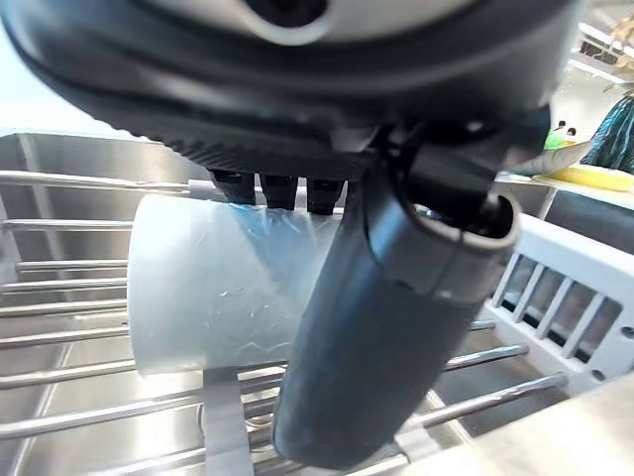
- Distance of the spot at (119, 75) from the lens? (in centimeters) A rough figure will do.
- It's 5 cm away.
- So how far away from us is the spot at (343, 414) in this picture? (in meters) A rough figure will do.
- Roughly 0.07 m from the viewpoint.
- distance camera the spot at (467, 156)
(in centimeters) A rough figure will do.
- I'd say 5 cm.
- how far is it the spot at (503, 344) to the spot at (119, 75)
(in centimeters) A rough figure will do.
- Estimated: 27 cm.
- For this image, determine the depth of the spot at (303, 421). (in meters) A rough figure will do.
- 0.08 m from the camera.
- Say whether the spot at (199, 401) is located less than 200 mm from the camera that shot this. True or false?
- true
